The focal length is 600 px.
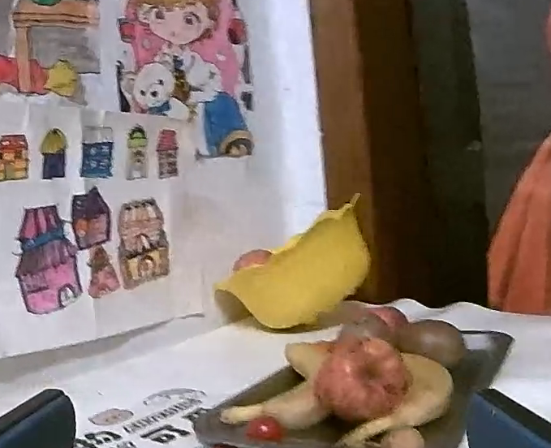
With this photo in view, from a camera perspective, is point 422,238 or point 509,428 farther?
point 422,238

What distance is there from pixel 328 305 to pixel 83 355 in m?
0.294

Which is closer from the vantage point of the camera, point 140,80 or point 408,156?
point 140,80

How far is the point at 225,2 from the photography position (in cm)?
84.9

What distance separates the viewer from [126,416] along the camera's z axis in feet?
1.633

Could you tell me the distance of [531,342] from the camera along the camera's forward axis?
61.0 cm

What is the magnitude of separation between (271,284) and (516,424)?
0.611 metres

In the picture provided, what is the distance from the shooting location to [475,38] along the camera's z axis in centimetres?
100.6

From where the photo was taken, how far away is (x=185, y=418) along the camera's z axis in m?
0.489

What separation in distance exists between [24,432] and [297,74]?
0.883 metres

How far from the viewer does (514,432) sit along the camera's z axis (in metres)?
0.102

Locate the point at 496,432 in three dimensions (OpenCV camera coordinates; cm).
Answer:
(4.4, 4.1, 11.0)

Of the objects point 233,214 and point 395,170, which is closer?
point 233,214

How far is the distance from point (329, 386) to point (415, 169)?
2.209 feet

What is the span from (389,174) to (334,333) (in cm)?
31.1

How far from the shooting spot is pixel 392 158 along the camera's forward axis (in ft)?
3.125

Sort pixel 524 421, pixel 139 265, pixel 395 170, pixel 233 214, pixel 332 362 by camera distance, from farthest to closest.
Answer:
1. pixel 395 170
2. pixel 233 214
3. pixel 139 265
4. pixel 332 362
5. pixel 524 421

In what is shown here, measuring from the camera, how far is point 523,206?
1004 mm

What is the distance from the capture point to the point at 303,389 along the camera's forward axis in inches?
18.10

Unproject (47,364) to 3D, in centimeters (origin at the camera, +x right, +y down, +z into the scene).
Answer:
(-23.7, 14.5, 58.8)

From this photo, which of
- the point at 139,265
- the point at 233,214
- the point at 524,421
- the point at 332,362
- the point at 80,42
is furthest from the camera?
the point at 233,214

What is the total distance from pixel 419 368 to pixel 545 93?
0.701 metres

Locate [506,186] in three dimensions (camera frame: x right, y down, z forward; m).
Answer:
(0.405, -0.068, 1.012)
